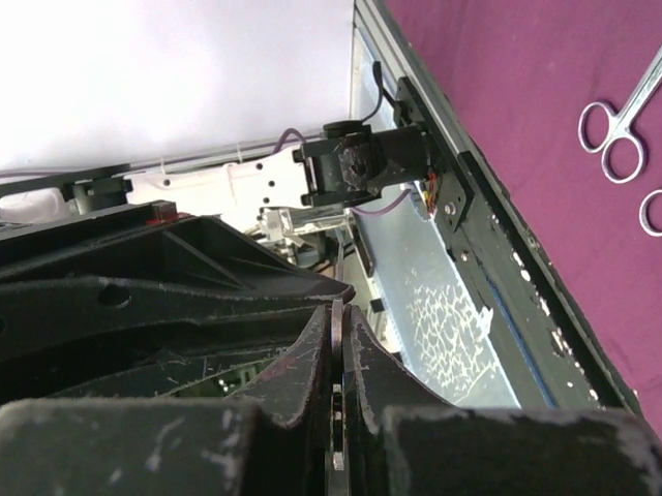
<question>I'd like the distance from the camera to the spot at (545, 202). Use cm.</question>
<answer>About 32.8 centimeters.</answer>
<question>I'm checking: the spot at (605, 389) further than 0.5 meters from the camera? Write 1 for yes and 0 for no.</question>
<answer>0</answer>
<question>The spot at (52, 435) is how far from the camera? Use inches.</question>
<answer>About 1.3 inches.</answer>
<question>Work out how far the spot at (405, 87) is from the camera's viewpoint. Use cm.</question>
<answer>About 52.9 centimeters.</answer>
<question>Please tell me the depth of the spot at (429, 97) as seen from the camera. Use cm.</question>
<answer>About 48.8 centimeters.</answer>
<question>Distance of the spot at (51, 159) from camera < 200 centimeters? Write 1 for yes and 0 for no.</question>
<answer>1</answer>
